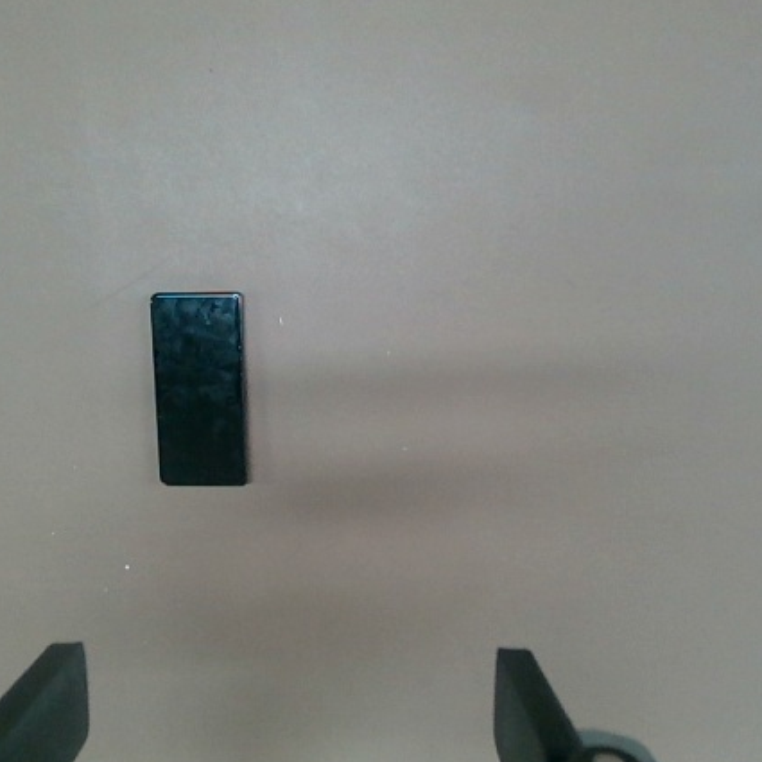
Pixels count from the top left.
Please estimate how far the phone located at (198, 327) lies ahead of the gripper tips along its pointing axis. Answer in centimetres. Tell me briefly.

39.9 cm or so.

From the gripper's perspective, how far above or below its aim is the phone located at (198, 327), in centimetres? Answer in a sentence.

Jog 8.1 cm up.

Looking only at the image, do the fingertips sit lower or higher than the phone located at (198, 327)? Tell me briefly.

The fingertips are lower in the image.

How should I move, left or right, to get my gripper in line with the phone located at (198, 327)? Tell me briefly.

Left.

